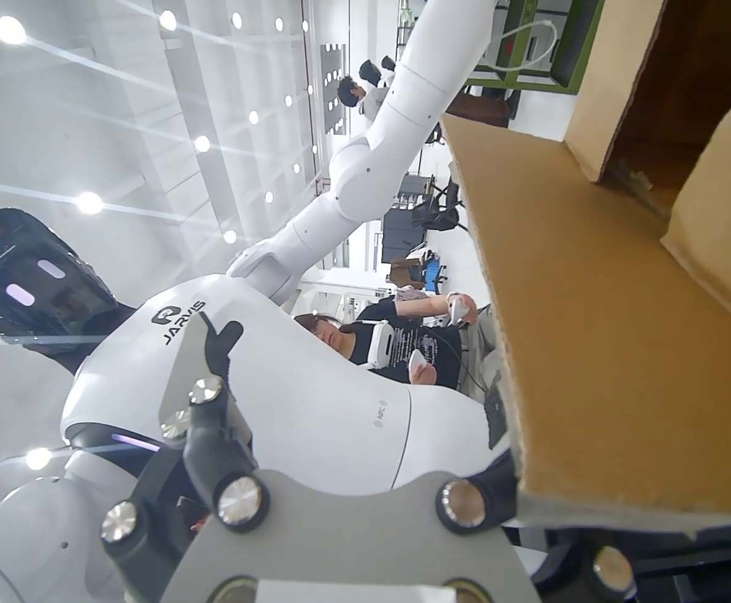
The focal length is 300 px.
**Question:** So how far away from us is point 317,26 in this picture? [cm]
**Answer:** 538.3 cm.

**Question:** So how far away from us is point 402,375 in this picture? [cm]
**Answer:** 98.1 cm.

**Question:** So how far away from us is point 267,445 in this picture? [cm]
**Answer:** 34.8 cm.

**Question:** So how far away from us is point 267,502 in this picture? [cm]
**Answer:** 5.8 cm.

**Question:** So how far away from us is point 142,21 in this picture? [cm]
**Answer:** 309.4 cm.

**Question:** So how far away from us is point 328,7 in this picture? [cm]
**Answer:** 514.4 cm.

